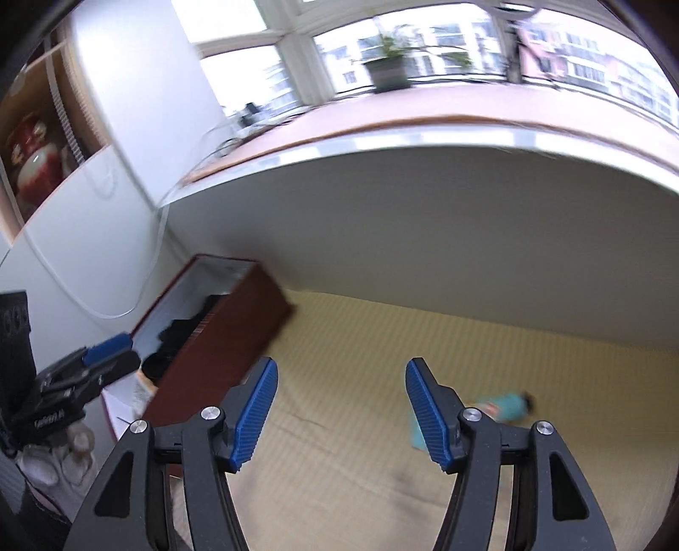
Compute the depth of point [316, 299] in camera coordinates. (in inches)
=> 14.0 inches
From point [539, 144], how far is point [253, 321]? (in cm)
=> 34.0 centimeters
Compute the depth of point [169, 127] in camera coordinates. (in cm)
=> 40.8 centimeters
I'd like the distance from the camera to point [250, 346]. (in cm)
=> 32.0 centimeters
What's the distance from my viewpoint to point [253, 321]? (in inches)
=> 12.6 inches
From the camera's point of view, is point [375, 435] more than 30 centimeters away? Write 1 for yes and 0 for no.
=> 0
